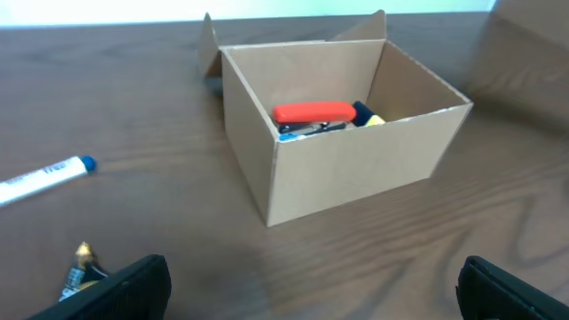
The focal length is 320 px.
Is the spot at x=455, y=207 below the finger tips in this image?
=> Nope
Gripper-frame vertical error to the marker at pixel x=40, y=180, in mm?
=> 55 millimetres down
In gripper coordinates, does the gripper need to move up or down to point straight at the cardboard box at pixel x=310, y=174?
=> Down
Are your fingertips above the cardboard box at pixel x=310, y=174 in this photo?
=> Nope
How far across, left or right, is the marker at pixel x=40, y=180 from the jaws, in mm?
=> 224 millimetres to the left
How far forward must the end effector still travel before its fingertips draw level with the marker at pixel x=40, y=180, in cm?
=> ~15.3 centimetres
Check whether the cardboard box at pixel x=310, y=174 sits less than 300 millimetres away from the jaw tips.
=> Yep
